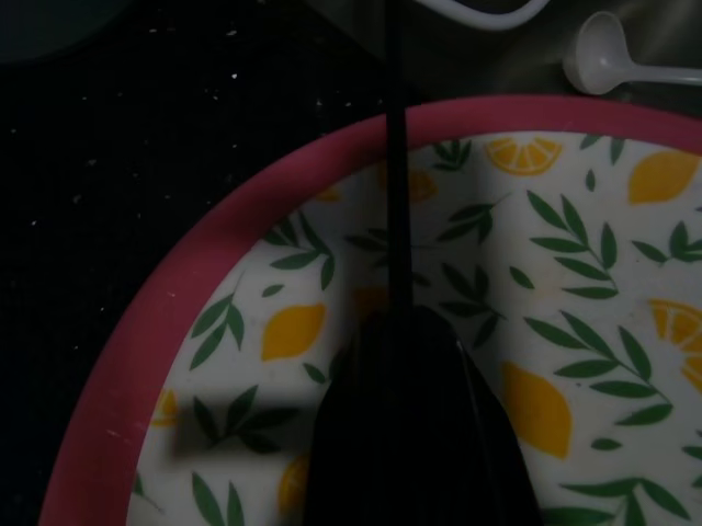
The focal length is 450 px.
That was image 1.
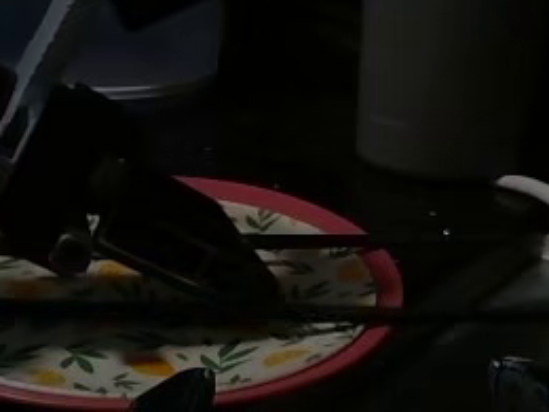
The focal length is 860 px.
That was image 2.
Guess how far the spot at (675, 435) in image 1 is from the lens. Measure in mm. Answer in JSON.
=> {"value_mm": 98}
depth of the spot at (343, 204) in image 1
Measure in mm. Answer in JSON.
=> {"value_mm": 124}
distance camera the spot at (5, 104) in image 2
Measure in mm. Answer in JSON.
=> {"value_mm": 287}
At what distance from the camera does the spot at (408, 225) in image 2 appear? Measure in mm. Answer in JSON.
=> {"value_mm": 465}
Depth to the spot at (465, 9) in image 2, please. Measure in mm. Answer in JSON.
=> {"value_mm": 483}
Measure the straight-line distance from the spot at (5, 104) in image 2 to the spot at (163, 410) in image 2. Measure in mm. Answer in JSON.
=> {"value_mm": 215}
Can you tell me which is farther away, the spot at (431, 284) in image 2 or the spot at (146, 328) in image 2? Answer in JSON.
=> {"value": "spot at (431, 284) in image 2"}
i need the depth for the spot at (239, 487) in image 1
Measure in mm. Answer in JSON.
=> {"value_mm": 100}
